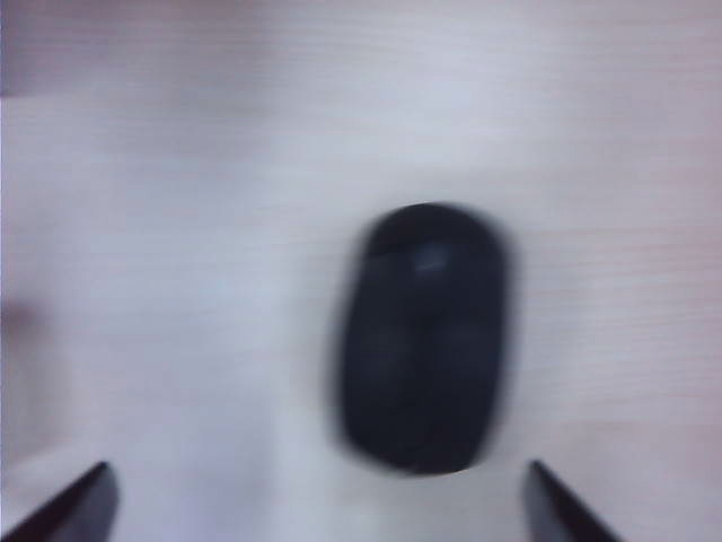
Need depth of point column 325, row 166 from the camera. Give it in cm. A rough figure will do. 20
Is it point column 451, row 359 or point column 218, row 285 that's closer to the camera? point column 451, row 359
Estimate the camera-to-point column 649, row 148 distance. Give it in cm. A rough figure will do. 19
